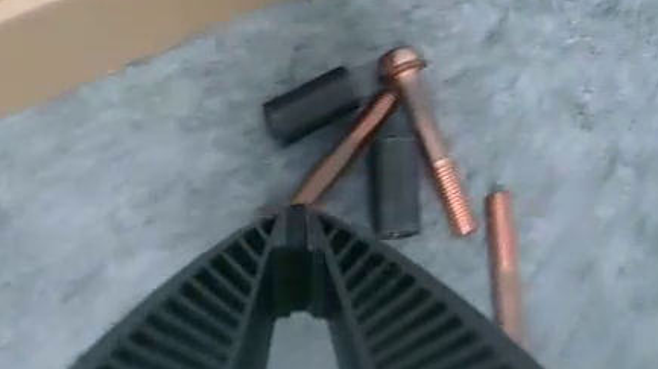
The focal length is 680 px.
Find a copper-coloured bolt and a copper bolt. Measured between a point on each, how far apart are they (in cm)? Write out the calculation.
Copper-coloured bolt: at (500, 228), depth ≈ 25.8 cm
Copper bolt: at (400, 67), depth ≈ 26.2 cm
Difference in the image plane ≈ 7.1 cm
Depth difference = 26.2 - 25.8 = 0.4 cm
Straight-line distance = √(difference in the image plane² + depth difference²) = √(7.1² + 0.4²) = 7.1 cm
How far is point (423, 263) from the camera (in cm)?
25.7
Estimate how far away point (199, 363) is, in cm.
9.1
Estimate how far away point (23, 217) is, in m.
0.239
